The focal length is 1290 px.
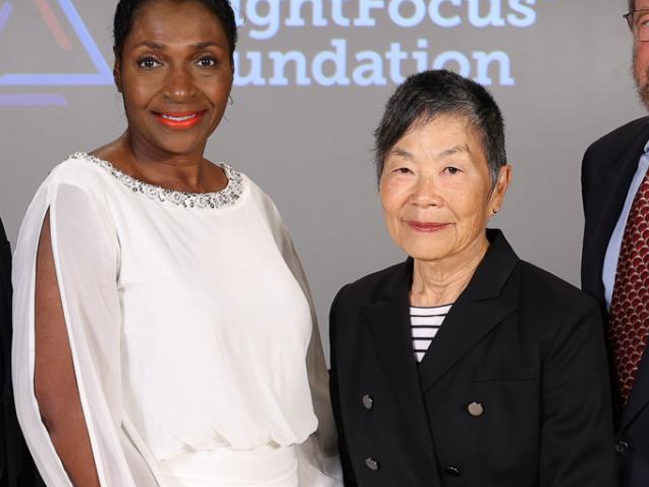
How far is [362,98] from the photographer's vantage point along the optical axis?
633cm

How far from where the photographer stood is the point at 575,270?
6726mm

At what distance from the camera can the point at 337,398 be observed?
210cm

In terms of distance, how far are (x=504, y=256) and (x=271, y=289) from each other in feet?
1.23

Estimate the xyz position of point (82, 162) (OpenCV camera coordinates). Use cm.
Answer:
(-38, -13, 200)

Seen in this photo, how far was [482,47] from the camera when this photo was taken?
252 inches

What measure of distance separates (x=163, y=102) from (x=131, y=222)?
20 cm

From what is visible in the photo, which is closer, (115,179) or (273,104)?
(115,179)

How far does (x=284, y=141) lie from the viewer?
6387mm

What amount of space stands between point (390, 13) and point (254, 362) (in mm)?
4534

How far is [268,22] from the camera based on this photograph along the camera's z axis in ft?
20.7

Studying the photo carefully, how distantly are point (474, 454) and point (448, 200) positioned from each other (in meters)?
0.38

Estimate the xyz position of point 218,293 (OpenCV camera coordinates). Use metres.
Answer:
(-0.16, 0.08, 2.00)

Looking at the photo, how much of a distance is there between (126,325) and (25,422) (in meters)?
0.21

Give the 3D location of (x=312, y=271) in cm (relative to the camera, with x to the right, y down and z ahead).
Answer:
(-6, 14, 653)

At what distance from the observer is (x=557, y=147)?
257 inches

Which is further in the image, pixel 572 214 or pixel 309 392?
pixel 572 214

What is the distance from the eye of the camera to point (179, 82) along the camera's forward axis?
79.9 inches

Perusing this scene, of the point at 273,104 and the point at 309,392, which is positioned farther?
the point at 273,104

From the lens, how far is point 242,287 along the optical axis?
2037 mm

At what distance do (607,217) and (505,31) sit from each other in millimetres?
4329
